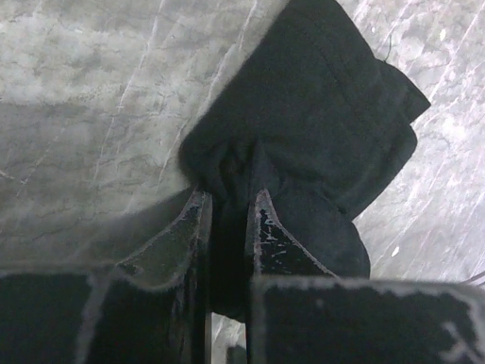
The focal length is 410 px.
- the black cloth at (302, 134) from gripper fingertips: 4.3 cm
